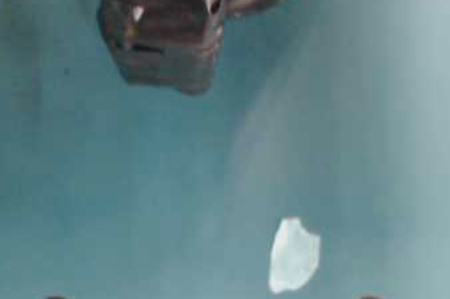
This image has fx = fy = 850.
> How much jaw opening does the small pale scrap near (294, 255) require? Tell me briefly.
The small pale scrap near (294, 255): about 12 mm.
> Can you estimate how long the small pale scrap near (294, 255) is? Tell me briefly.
around 18 mm
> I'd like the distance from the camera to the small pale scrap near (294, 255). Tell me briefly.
That's 210 mm.
